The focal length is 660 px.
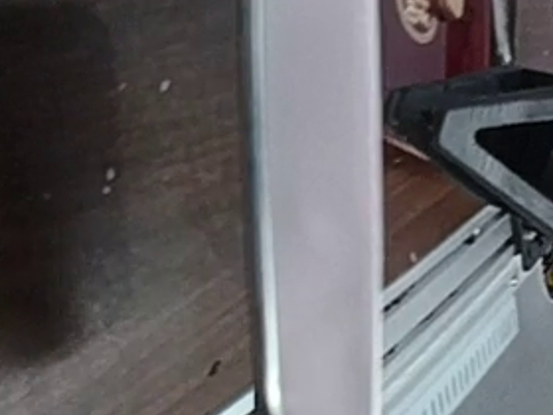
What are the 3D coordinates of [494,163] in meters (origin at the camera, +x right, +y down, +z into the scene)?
(0.082, -0.016, 0.239)

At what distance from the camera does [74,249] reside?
0.263m

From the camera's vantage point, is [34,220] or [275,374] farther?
[34,220]

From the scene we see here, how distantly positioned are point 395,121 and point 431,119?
0.055ft

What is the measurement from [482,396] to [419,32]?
299 millimetres

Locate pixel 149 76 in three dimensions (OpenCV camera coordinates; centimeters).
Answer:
(-5.8, -5.9, 29.2)

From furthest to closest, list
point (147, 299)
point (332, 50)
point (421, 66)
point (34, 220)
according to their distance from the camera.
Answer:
point (421, 66)
point (147, 299)
point (34, 220)
point (332, 50)

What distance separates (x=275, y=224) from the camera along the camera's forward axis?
5.7 centimetres

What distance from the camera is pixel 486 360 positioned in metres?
0.528

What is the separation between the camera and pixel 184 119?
1.008 ft

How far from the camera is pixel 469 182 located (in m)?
0.257

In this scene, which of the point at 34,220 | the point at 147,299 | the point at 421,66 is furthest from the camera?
the point at 421,66

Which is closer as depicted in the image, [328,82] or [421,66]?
[328,82]

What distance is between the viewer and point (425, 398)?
1.496 ft

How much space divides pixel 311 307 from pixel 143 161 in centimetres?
24.2

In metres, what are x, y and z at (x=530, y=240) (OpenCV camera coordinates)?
(0.237, 0.032, 0.591)

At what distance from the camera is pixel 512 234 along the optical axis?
1.900 ft

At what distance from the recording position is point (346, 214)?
57mm

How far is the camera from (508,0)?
0.548 m

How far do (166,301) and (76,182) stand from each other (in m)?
0.070

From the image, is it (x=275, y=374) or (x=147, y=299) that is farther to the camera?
(x=147, y=299)

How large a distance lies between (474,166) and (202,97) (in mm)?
139
